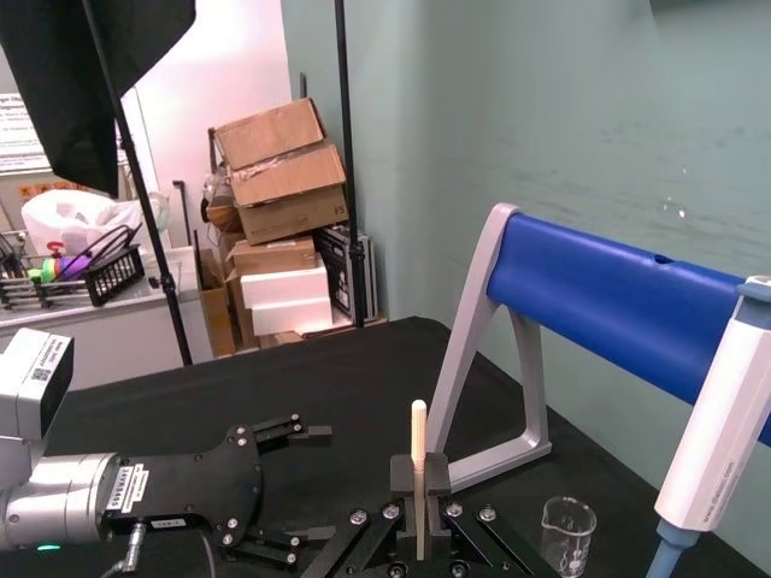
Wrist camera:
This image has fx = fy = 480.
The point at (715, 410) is 22 cm above the table.
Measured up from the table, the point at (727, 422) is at 22 cm.
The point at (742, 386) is 24 cm above the table.
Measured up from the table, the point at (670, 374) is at 21 cm.
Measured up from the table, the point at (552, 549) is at 2 cm.
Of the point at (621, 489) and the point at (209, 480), the point at (621, 489) is lower.
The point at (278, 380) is 0 cm above the table.
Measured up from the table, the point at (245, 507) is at 11 cm.
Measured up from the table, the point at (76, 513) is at 12 cm.
